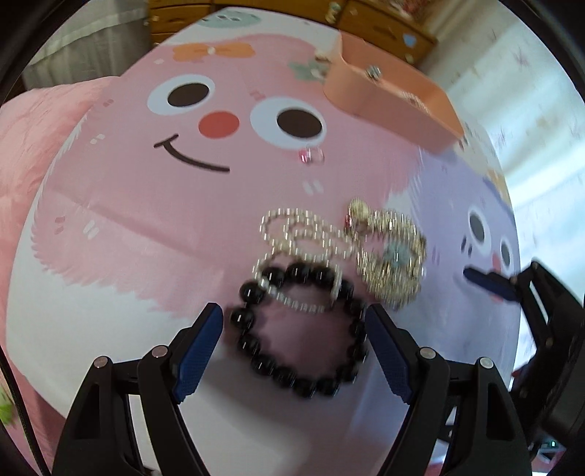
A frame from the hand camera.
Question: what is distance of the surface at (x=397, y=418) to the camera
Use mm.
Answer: 135

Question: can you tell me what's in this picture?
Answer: a black gripper is reaching over a table with a cartoon-face print, where there's a loop of black beads, some pale beaded strands, a tiny pink item and an open orange-pink box.

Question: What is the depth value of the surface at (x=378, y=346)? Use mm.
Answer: 92

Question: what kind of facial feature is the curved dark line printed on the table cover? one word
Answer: smile

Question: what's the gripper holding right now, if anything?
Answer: a black beaded loop

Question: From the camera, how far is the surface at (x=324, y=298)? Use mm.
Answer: 146

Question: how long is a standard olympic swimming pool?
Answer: an olympic swimming pool is 50 meters long.

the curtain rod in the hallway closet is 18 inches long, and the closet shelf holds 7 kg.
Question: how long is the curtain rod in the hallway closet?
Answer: it's 18 inches long.

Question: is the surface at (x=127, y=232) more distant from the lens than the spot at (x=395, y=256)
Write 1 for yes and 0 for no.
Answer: 0

